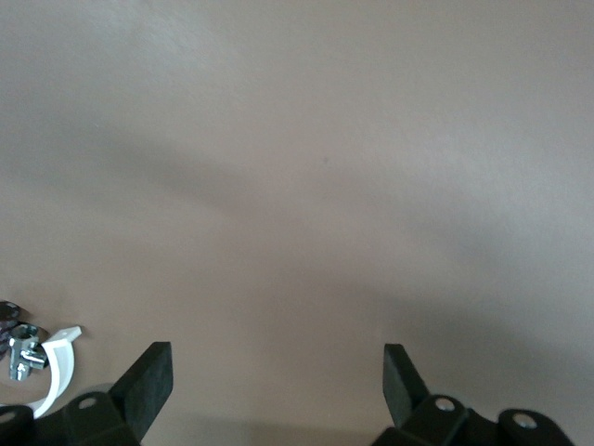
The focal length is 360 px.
How much more forward travel do the fingers need to be level with the white curved clip, in inches? Round it. Reply in plain English. Roughly 7 in ahead of the tips.
Should the TCP slide left or right to align with the white curved clip? Reply in plain English. That's left.
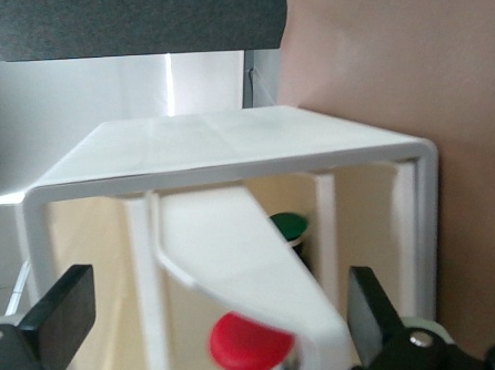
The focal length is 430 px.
Should the TCP slide left or right to align with the red-capped button? Reply in plain English. That's right.
